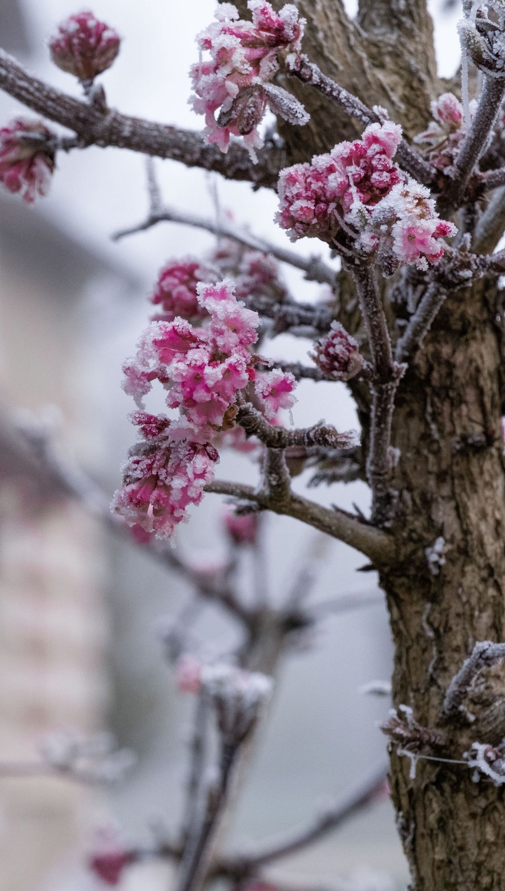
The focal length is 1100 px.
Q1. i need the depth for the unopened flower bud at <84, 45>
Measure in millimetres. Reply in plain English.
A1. Along the camera's viewing axis, the unopened flower bud at <84, 45> is 312 mm out.

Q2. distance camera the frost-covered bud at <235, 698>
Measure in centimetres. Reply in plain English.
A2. The range from the camera to the frost-covered bud at <235, 698> is 44.4 cm.

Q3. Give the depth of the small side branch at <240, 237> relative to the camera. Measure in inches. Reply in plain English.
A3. The small side branch at <240, 237> sits 13.2 in from the camera.

